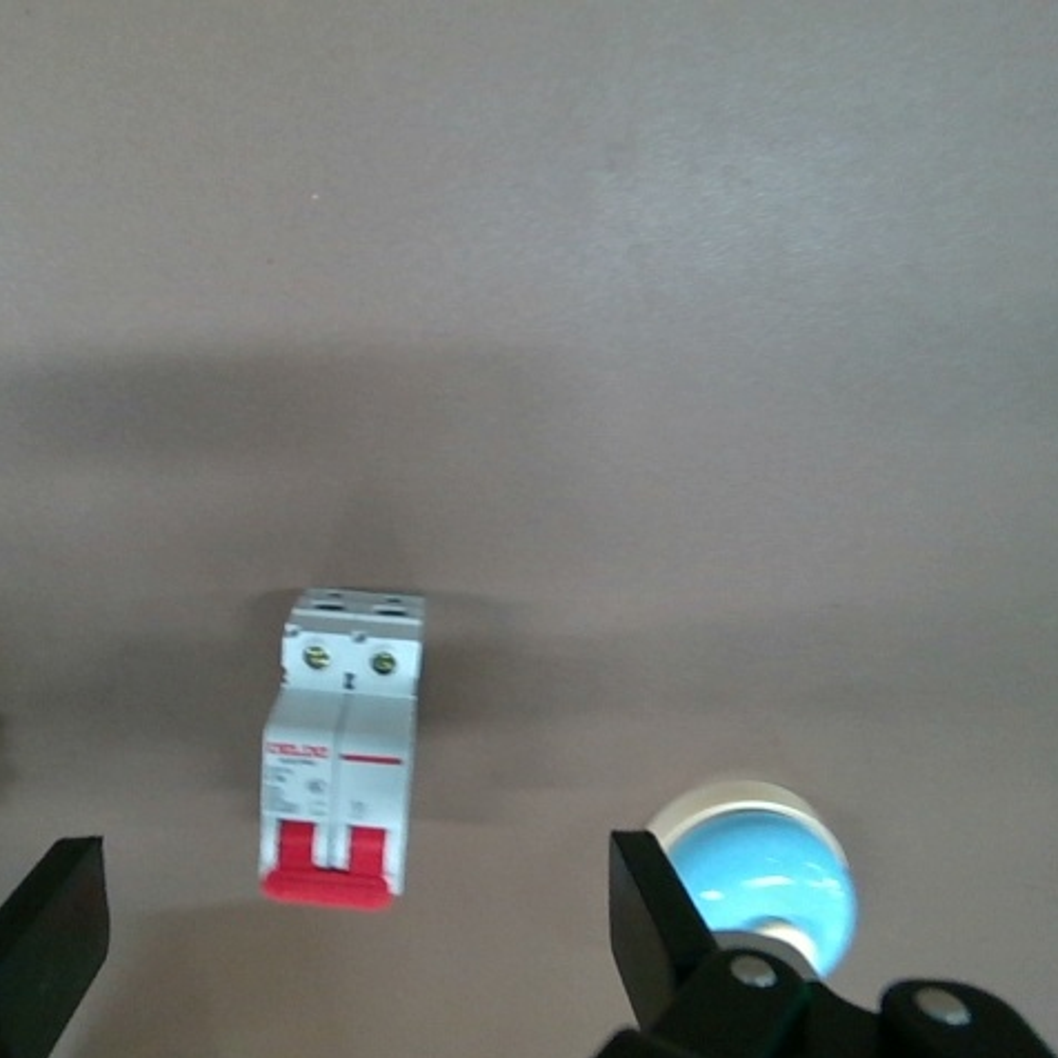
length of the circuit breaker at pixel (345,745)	8.9 centimeters
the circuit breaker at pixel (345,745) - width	3.7 centimeters
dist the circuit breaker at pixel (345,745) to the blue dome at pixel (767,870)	13.7 centimeters
